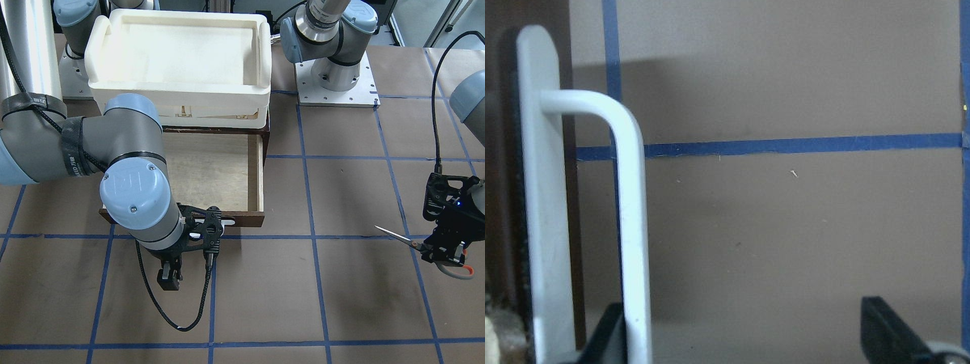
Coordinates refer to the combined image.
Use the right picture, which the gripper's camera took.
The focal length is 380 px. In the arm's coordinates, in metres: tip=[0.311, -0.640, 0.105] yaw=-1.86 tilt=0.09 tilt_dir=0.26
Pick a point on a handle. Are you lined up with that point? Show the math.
Handle: pixel (635, 243)
Where the gripper would land: (742, 250)
Error right in the image ~ -0.036 m
Error up in the image ~ 0.035 m
Image right, in the arm's axes = (cos(yaw), sin(yaw)) = (cos(-1.86), sin(-1.86)) = (-0.285, -0.958)
Image up, in the arm's axes = (-sin(yaw), cos(yaw)) = (0.958, -0.285)
Move = error right * image right + error up * image up = -0.036 * (-0.285, -0.958) + 0.035 * (0.958, -0.285) = (0.044, 0.025) m
Goal = tip + move = (0.311, -0.640) + (0.044, 0.025) = (0.355, -0.615) m
Length of the move = sqrt(0.044**2 + 0.025**2) = 0.051 m
Lined up (within 0.02 m)? 0.051 >= 0.02, so no
